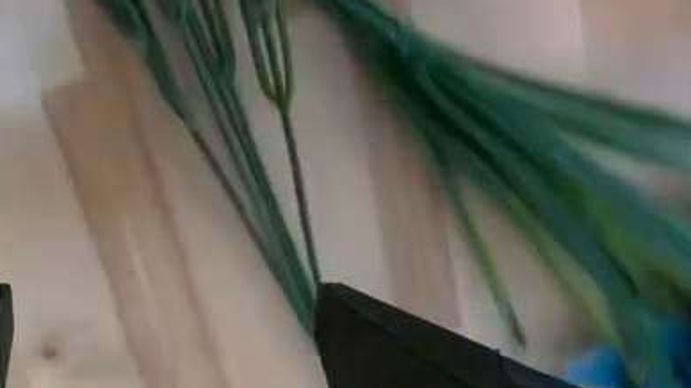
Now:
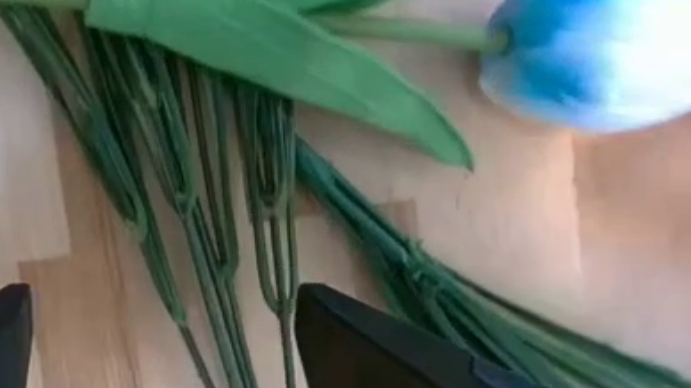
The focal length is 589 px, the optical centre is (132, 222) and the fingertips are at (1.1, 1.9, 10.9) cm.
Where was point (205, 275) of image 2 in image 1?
[205, 75]
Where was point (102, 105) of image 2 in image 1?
out of view
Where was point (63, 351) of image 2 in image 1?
[92, 168]
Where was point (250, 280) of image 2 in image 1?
[247, 73]
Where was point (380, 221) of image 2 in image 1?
[370, 6]
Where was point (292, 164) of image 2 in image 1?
out of view
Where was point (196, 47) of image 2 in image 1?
out of view
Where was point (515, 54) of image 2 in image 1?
out of view
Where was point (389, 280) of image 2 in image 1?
[381, 59]
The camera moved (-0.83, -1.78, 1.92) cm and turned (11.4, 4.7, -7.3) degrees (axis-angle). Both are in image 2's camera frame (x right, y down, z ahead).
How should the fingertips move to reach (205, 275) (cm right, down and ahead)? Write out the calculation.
In image 1: (205, 75)
Lens distortion: small
Without the rotation = (205, 75) rotated by (-11.4, -4.7, 7.3) degrees = (165, 202)
Shift in y = 202 - 275 = -73 px
Pixels from centre = 202 - 222 = -20 px
Depth = (focal length * move down - pixels from centre * move ahead) / shift = (589 * (-1.78) - (-20) * 1.92) / (-73) = (-1048.42 - (-38.4)) / (-73) = -1010.02 / (-73) = 13.8 cm
Right of the camera = (x - centre x) * depth / focal length = (205 - 132) * 13.8 / 589 = 1.7 cm
Down from the camera = (y - centre y) * depth / focal length = (275 - 222) * 13.8 / 589 = 1.2 cm
From the fingertips = (right, down, depth) - fingertips = (1.7, 1.2, 13.8) - (1.1, 1.9, 10.9) = (0.6, -0.7, 2.9) cm
Would the fingertips close on that exact spot? no
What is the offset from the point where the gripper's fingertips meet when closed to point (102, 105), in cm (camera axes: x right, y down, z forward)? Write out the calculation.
In image 1: out of view, so can't triangulate
Estimated depth: about 13.7 cm
Right of the camera = (x - centre x) * depth / focal length = (102 - 132) * 13.7 / 589 = -0.7 cm
Down from the camera = (y - centre y) * depth / focal length = (105 - 222) * 13.7 / 589 = -2.7 cm
From the fingertips = (right, down, depth) - fingertips = (-0.7, -2.7, 13.7) - (1.1, 1.9, 10.9) = (-1.8, -4.6, 2.8) cm
Would the fingertips close on that exact spot? no
